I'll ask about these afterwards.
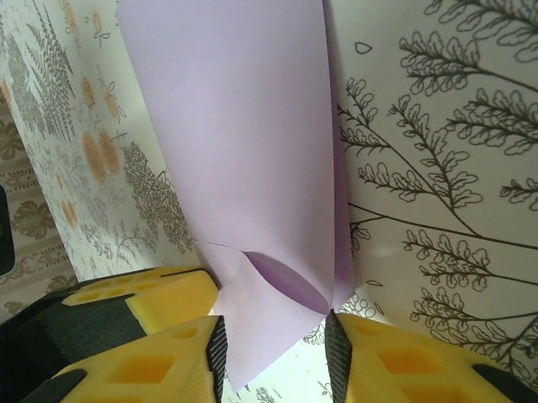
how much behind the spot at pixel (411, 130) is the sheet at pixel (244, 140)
3.8 cm
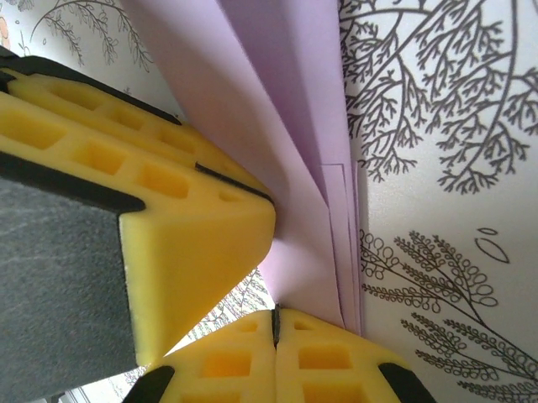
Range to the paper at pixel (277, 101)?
7.5 cm
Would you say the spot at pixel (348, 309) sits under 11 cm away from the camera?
yes
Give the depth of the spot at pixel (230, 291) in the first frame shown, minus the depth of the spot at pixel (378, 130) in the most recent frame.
8.9 cm
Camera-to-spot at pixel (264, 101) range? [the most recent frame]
7.6 cm
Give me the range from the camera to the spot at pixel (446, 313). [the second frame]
6.6 cm
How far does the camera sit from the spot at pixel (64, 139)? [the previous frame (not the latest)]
31.0 cm
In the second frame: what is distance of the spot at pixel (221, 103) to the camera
8.5 cm
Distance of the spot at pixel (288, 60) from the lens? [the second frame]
7.1 cm
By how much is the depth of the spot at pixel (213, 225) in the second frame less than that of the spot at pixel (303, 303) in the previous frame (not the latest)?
5.6 cm
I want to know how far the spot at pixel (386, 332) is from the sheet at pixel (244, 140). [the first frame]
6.9 cm
